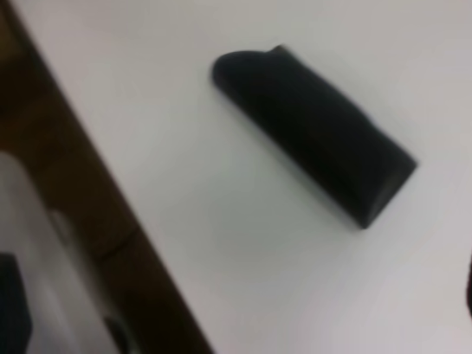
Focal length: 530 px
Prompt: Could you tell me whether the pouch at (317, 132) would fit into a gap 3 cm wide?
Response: Nope.

